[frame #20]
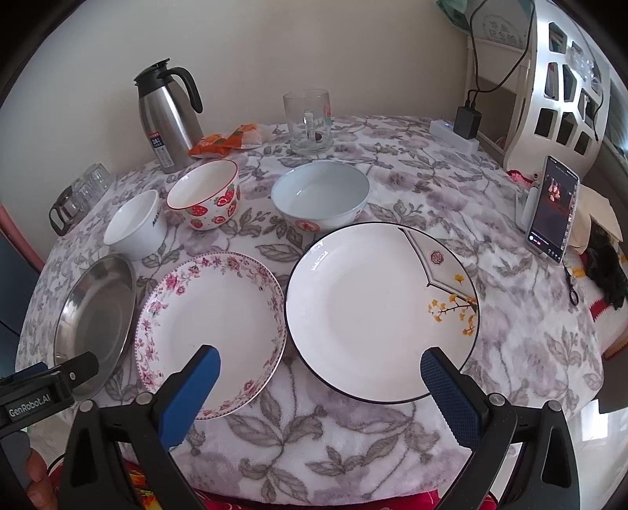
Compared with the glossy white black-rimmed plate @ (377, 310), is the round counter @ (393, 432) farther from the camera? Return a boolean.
false

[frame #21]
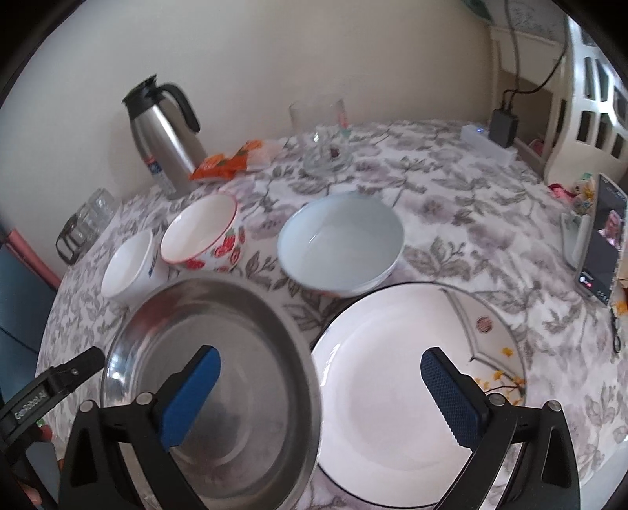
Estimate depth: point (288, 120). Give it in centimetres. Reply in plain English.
Point (288, 120) sits 46.3 centimetres from the camera.

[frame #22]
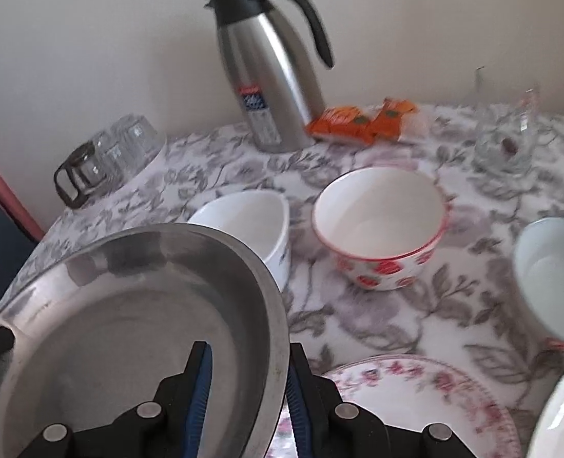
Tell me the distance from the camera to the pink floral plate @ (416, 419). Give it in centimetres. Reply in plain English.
Along the camera's viewing axis, the pink floral plate @ (416, 419) is 17.2 centimetres out.

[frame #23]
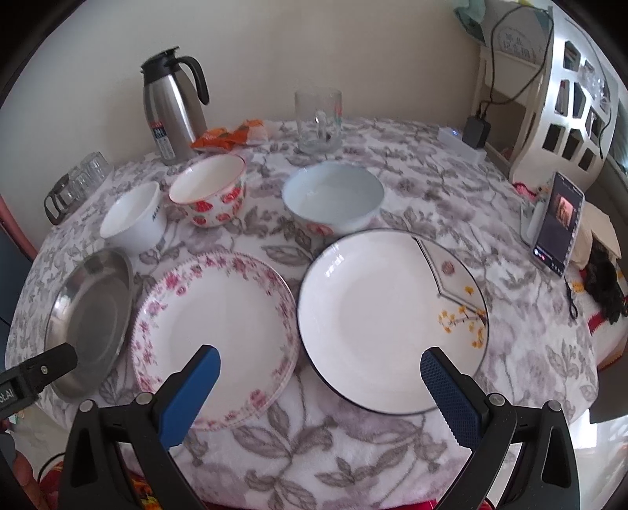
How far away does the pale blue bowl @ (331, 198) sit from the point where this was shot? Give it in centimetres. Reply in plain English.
Looking through the camera, the pale blue bowl @ (331, 198) is about 28.3 centimetres away.

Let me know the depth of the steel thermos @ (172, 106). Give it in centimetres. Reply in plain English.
The range from the camera to the steel thermos @ (172, 106) is 33.1 centimetres.

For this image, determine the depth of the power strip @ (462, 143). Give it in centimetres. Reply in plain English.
The range from the camera to the power strip @ (462, 143) is 38.3 centimetres.

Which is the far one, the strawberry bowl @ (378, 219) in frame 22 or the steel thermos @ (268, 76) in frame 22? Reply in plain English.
When the strawberry bowl @ (378, 219) in frame 22 and the steel thermos @ (268, 76) in frame 22 are compared by camera distance, the farther is the steel thermos.

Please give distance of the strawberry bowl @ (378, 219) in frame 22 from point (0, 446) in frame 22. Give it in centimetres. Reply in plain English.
The distance separating the strawberry bowl @ (378, 219) in frame 22 and point (0, 446) in frame 22 is roughly 38.7 centimetres.

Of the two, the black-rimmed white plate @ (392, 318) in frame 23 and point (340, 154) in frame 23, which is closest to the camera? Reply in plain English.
Comparing how far the black-rimmed white plate @ (392, 318) in frame 23 and point (340, 154) in frame 23 are from the camera, the nearer is the black-rimmed white plate @ (392, 318) in frame 23.

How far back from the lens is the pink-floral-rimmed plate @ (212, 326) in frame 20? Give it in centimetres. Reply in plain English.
The camera is separated from the pink-floral-rimmed plate @ (212, 326) in frame 20 by 23.3 centimetres.

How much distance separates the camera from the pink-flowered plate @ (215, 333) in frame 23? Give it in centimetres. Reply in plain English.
Along the camera's viewing axis, the pink-flowered plate @ (215, 333) in frame 23 is 21.8 centimetres out.

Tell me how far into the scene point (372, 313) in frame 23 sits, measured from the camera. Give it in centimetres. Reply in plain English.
Along the camera's viewing axis, point (372, 313) in frame 23 is 22.7 centimetres out.

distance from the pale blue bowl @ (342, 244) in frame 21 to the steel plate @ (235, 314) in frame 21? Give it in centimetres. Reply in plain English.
The Euclidean distance from the pale blue bowl @ (342, 244) in frame 21 to the steel plate @ (235, 314) in frame 21 measures 12.2 centimetres.

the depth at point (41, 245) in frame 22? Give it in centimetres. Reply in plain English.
From where the picture was taken, point (41, 245) in frame 22 is about 56.7 centimetres away.

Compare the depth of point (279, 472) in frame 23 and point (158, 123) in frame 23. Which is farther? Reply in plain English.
Comparing point (279, 472) in frame 23 with point (158, 123) in frame 23, the object at greater depth is point (158, 123) in frame 23.

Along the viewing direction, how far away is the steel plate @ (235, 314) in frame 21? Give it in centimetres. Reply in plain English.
The camera is separated from the steel plate @ (235, 314) in frame 21 by 20.5 centimetres.

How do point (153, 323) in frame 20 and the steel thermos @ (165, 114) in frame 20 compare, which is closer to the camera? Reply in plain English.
In the depth comparison of point (153, 323) in frame 20 and the steel thermos @ (165, 114) in frame 20, the closer one is point (153, 323) in frame 20.

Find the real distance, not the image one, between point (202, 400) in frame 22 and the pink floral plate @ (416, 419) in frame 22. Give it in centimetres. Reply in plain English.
Point (202, 400) in frame 22 and the pink floral plate @ (416, 419) in frame 22 are 16.5 centimetres apart.

